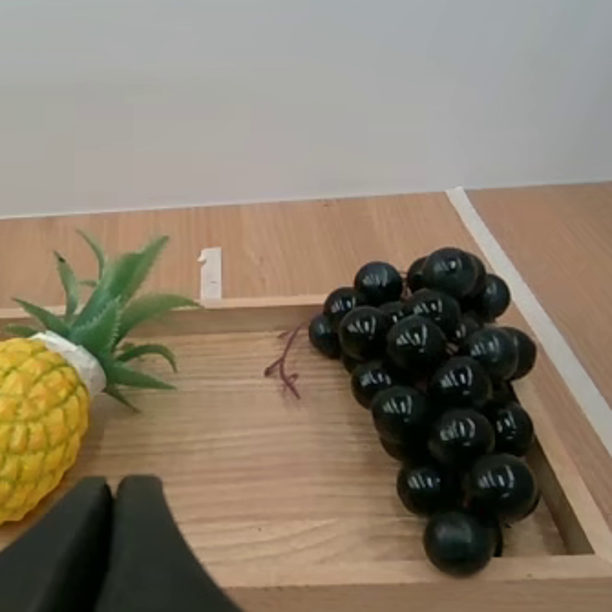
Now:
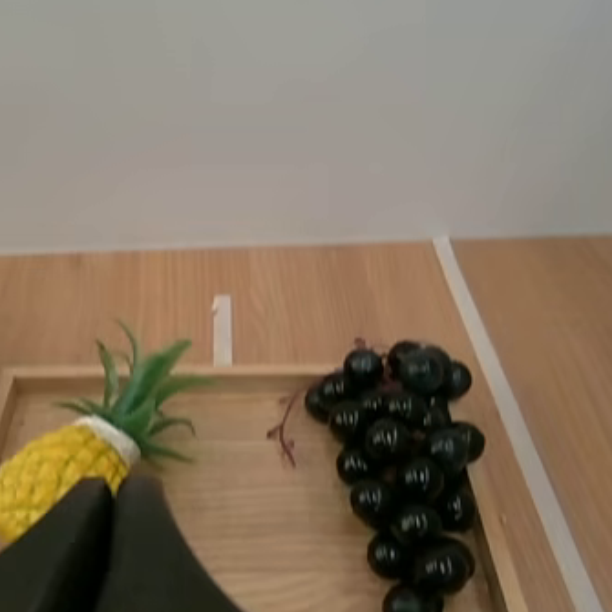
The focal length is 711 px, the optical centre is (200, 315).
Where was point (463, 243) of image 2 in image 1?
[479, 193]
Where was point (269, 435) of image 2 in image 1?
[267, 373]
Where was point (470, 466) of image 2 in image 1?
[518, 384]
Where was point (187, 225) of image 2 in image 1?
[170, 179]
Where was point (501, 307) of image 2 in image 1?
[530, 247]
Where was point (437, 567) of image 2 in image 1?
[494, 480]
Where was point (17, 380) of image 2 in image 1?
out of view
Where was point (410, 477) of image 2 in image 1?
[447, 381]
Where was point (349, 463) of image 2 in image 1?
[368, 379]
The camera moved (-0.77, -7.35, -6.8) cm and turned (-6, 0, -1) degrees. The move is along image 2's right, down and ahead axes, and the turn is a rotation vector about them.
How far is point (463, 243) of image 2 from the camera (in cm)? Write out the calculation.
Same point in image 1: (479, 193)
Lens distortion: small
Corrected for the turn = (479, 193) rotated by (6, 0, 1) degrees = (488, 120)
Shift in y = 120 − 243 = -123 px
Pixels from centre = 120 − 315 = -195 px
Depth = (focal length × move down − pixels from centre × move ahead) / shift = (711 × (-7.35) − (-195) × (-6.8)) / (-123) = (-5225.85 − 1326) / (-123) = -6551.85 / (-123) = 53.3 cm
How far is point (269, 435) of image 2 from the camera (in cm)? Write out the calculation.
Same point in image 1: (267, 373)
Lens distortion: small
Corrected for the turn = (267, 373) rotated by (6, 0, 1) degrees = (266, 300)
Shift in y = 300 − 435 = -135 px
Pixels from centre = 300 − 315 = -15 px
Depth = (focal length × move down − pixels from centre × move ahead) / shift = (711 × (-7.35) − (-15) × (-6.8)) / (-135) = (-5225.85 − 102) / (-135) = -5327.85 / (-135) = 39.5 cm
